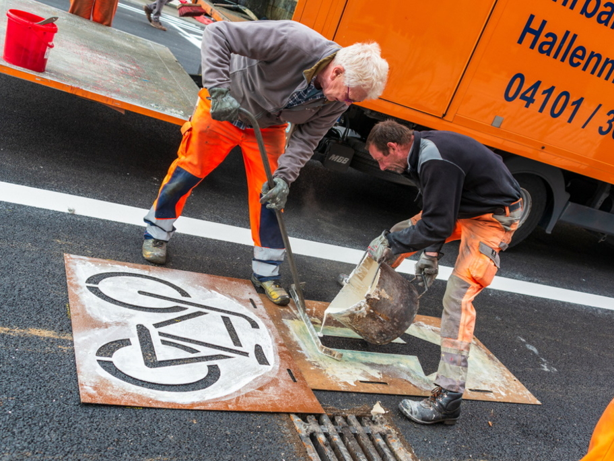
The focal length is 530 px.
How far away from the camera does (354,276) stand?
133 inches

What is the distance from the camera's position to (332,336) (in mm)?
3459

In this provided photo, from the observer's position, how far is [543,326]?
179 inches

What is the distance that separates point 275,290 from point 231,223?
1.03m

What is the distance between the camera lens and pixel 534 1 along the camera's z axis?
4.49 metres

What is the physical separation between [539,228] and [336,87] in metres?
5.70

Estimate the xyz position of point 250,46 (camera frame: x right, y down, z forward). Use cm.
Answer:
(-31, -99, 286)

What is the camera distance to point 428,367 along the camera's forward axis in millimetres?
3512

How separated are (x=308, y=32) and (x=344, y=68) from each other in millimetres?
386

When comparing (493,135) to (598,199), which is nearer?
(493,135)

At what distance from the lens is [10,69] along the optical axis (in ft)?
11.8

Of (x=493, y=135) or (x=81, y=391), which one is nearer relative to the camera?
(x=81, y=391)

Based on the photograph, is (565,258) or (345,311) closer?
(345,311)

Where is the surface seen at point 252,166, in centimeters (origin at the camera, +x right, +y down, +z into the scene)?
(-35, -40, 336)

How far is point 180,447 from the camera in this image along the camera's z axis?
220 centimetres

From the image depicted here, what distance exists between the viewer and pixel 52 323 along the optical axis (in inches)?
101

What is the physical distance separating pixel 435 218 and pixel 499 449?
131cm

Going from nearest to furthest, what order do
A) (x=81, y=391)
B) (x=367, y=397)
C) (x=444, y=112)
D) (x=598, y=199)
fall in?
(x=81, y=391)
(x=367, y=397)
(x=444, y=112)
(x=598, y=199)

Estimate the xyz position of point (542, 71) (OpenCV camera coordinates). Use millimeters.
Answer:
(2110, -1425, 4795)

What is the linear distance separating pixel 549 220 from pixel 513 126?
149cm

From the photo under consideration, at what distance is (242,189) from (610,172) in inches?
151

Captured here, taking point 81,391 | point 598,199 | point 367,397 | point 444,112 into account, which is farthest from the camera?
point 598,199

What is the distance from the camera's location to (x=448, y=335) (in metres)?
2.99
